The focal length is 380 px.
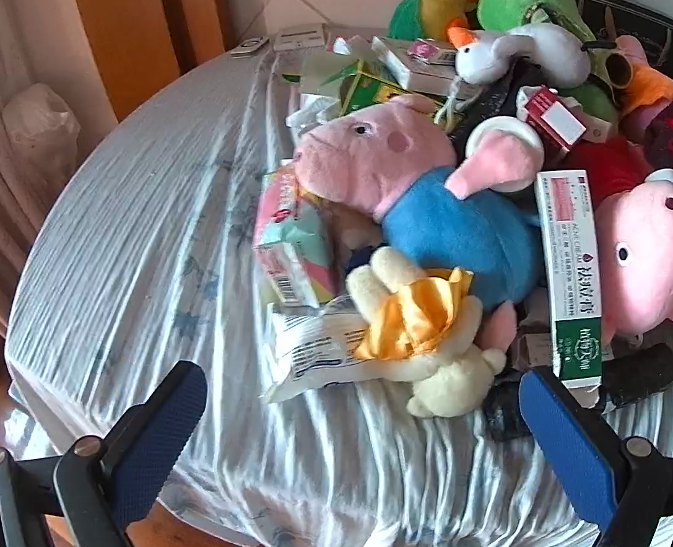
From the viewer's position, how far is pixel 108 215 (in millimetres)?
433

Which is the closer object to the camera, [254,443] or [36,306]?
[254,443]

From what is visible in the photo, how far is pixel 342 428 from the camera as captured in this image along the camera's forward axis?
242 millimetres

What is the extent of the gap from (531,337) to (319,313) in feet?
0.49

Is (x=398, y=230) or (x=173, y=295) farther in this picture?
(x=173, y=295)

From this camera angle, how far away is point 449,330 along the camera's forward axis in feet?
0.71

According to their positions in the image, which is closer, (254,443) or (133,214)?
(254,443)

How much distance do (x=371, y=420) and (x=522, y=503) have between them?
0.394 feet

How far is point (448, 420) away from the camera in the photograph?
23.5cm

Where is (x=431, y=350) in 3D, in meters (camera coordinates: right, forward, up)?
(0.056, 0.218, -0.046)

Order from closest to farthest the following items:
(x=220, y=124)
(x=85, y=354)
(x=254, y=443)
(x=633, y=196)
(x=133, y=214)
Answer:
(x=633, y=196), (x=254, y=443), (x=85, y=354), (x=133, y=214), (x=220, y=124)

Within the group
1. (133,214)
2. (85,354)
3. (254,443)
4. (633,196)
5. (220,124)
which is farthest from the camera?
(220,124)

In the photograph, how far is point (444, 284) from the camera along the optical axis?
8.28 inches

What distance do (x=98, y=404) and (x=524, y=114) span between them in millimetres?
412

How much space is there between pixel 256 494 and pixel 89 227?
0.39 m

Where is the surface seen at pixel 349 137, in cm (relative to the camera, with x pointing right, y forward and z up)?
(0.8, 24.9, 9.3)

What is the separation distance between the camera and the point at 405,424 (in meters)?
0.24

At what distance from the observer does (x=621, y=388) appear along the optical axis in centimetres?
19.8

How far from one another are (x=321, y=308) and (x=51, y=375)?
288mm

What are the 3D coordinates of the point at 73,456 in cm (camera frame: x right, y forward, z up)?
(-6.1, 6.5, -4.3)

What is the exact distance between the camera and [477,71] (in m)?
0.26

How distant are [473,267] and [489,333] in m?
0.05

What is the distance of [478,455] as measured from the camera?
216 millimetres
